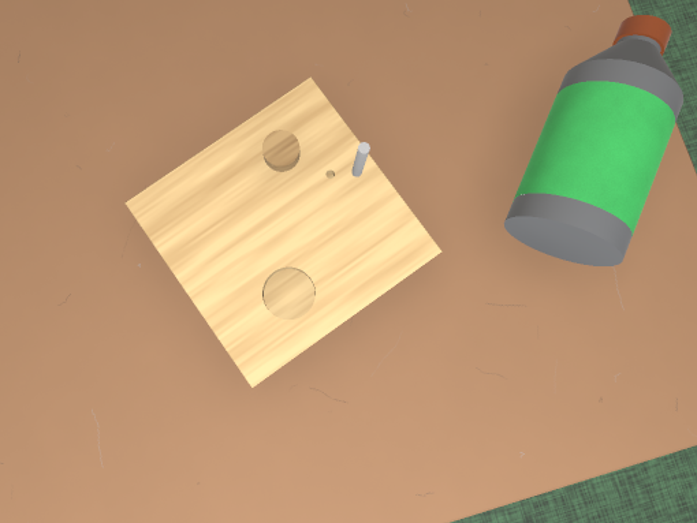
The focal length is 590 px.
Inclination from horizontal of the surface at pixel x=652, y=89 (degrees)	8 degrees
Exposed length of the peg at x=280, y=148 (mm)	12 mm
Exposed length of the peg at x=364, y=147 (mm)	48 mm
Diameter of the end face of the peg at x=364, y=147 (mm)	7 mm
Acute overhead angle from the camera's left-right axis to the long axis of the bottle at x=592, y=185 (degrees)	66 degrees
